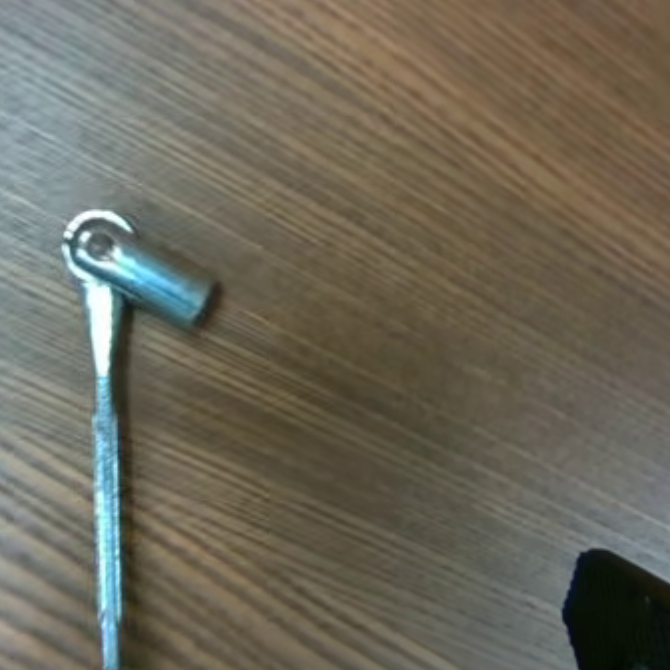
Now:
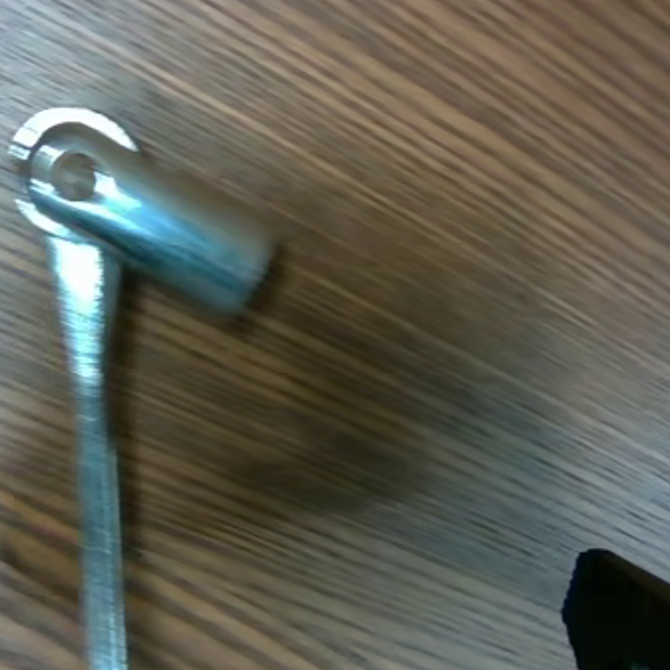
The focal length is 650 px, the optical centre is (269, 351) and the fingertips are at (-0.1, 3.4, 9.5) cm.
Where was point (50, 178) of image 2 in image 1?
[85, 248]
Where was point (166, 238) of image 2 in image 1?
[151, 282]
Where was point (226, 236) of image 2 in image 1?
[185, 280]
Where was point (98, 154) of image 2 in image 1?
[113, 235]
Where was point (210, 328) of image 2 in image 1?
[178, 342]
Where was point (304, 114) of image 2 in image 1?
[237, 213]
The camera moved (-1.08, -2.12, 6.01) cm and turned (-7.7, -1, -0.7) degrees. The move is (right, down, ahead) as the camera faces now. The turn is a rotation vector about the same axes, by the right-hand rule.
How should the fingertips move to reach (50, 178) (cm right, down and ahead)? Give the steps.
Match in image 1: (85, 248)
Lens distortion: small
Without the rotation = (85, 248) rotated by (7.7, 1, 0.7) degrees = (94, 154)
Disparity in x = 94 - 50 = 44 px
Pixels from centre = 94 - 269 = -175 px
Depth = (focal length * move right - pixels from centre * move ahead) / disparity = (650 * (-1.08) - (-175) * 6.01) / 44 = (-702 - (-1051.75)) / 44 = 349.75 / 44 = 7.9 cm
Right of the camera = (x - centre x) * depth / focal length = (50 - 269) * 7.9 / 650 = -2.7 cm
Down from the camera = (y - centre y) * depth / focal length = (178 - 351) * 7.9 / 650 = -2.1 cm
Offset = (right, down, depth) - fingertips = (-2.7, -2.1, 7.9) - (-0.1, 3.4, 9.5) = (-2.6, -5.5, -1.6) cm
Between the fingers? no
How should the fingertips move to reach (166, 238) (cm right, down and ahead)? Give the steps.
Match in image 1: (151, 282)
Lens distortion: small
Without the rotation = (151, 282) rotated by (7.7, 1, 0.7) degrees = (161, 191)
Disparity in y = 191 - 238 = -47 px
Pixels from centre = 191 - 351 = -160 px
Depth = (focal length * move down - pixels from centre * move ahead) / disparity = (650 * (-2.12) - (-160) * 6.01) / (-47) = (-1378 - (-961.6)) / (-47) = -416.4 / (-47) = 8.9 cm
Right of the camera = (x - centre x) * depth / focal length = (166 - 269) * 8.9 / 650 = -1.4 cm
Down from the camera = (y - centre y) * depth / focal length = (238 - 351) * 8.9 / 650 = -1.5 cm
Offset = (right, down, depth) - fingertips = (-1.4, -1.5, 8.9) - (-0.1, 3.4, 9.5) = (-1.3, -4.9, -0.6) cm
Between the fingers? no
